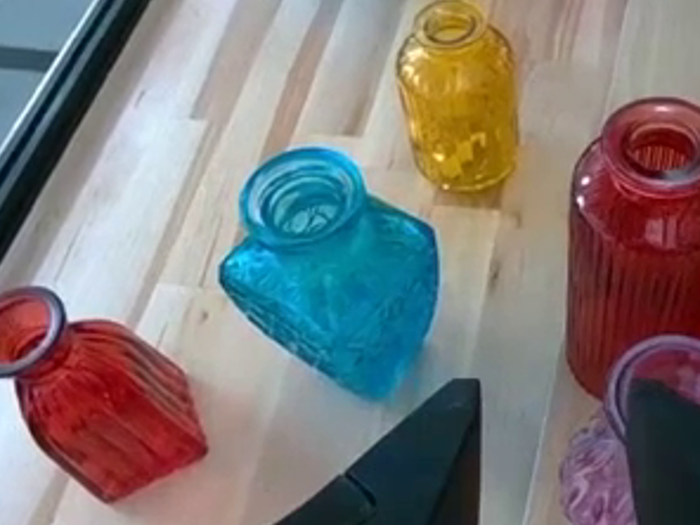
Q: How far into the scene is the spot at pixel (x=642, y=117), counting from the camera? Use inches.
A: about 8.3 inches
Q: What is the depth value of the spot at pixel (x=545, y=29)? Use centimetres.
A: about 48.9 centimetres
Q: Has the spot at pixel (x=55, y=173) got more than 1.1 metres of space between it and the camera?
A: no
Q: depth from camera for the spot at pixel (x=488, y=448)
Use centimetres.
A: about 34.7 centimetres
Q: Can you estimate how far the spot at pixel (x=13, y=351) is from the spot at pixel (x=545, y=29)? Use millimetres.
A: about 360 millimetres
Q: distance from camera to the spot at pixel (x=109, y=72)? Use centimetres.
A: about 54.8 centimetres
